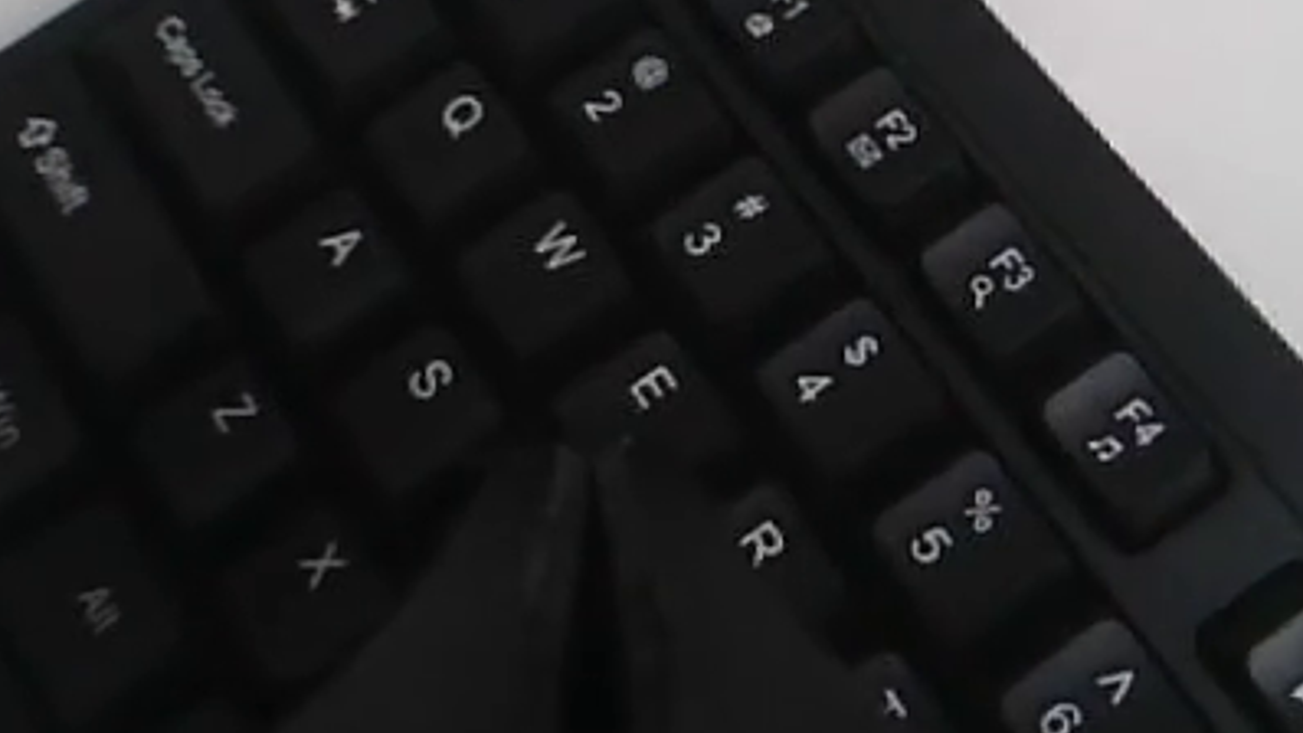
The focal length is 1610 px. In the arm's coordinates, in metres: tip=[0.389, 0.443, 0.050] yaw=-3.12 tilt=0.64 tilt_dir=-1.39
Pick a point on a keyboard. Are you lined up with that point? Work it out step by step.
Keyboard: at (564, 112)
Spot straight below the gripper: (628, 646)
Gap right in the image ~ -0.006 m
Gap up in the image ~ 0.055 m
Image right, in the arm's axes = (cos(yaw), sin(yaw)) = (cos(-3.12), sin(-3.12)) = (-1.000, -0.022)
Image up, in the arm's axes = (-sin(yaw), cos(yaw)) = (0.022, -1.000)
Move = gap right * image right + gap up * image up = -0.006 * (-1.000, -0.022) + 0.055 * (0.022, -1.000) = (0.007, -0.055) m
Target = tip + move = (0.389, 0.443) + (0.007, -0.055) = (0.396, 0.388) m
Distance to move = sqrt(0.007**2 + (-0.055)**2) = 0.055 m
Lined up (within 0.02 m)? 0.055 >= 0.02, so no
